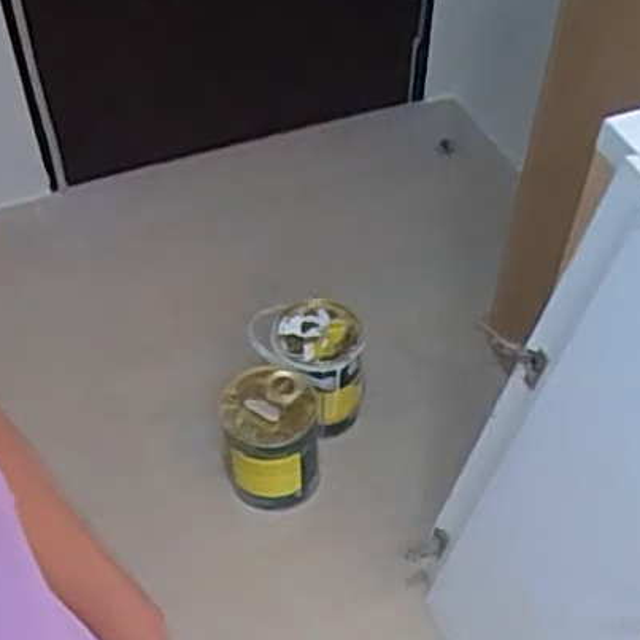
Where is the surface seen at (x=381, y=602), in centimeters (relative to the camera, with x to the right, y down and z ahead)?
(9.8, 44.9, 149.3)

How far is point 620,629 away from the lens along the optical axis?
1.102m

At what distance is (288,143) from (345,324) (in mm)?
704

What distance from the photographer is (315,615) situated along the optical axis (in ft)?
4.895

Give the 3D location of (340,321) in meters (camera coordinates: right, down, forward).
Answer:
(0.034, 0.003, 1.569)

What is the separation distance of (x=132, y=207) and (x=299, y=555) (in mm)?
820

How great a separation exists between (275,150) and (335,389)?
0.771m

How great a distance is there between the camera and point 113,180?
196.5 cm

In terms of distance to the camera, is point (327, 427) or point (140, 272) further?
point (140, 272)

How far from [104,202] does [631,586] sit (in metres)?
1.290

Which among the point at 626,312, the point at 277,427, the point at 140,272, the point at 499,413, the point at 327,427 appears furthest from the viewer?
the point at 140,272

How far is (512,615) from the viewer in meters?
1.298

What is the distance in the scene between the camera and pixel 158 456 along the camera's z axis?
1.669 m

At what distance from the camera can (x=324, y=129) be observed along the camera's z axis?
2.126m

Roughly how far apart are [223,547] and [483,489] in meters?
0.473

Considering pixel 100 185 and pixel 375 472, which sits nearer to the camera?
pixel 375 472

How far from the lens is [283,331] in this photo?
5.094 feet

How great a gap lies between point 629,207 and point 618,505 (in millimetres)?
360

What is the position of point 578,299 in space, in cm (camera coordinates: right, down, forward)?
(30.4, -2.4, 112.1)

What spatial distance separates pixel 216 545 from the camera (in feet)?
5.146

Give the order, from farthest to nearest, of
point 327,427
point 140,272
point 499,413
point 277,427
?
1. point 140,272
2. point 327,427
3. point 277,427
4. point 499,413

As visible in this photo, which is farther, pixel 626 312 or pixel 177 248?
pixel 177 248

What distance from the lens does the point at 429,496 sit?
154.9 centimetres
